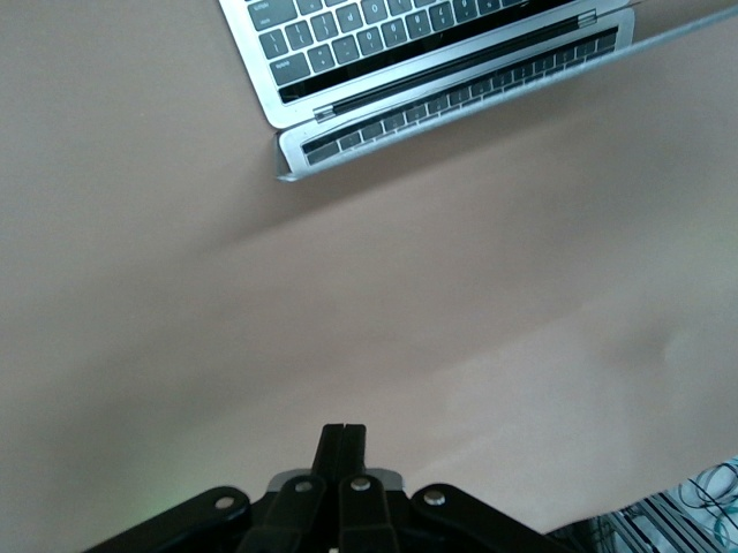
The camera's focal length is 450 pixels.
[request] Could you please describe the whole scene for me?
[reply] A silver laptop with dark keys sits open at the top of the view on a plain, pale beige-grey surface. A black gripper reaches in from the bottom edge. Some metal framing and tangled cables can be seen in the bottom right corner.
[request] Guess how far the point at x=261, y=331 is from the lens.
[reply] 385 millimeters
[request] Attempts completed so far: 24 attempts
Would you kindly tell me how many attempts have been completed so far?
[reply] 24 attempts
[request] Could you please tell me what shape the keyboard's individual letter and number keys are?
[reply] They are roughly square with slightly rounded corners.
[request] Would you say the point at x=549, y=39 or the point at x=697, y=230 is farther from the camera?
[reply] the point at x=697, y=230
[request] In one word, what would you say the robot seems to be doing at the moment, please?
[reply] Reaching
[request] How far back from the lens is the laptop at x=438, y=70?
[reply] 333 millimeters
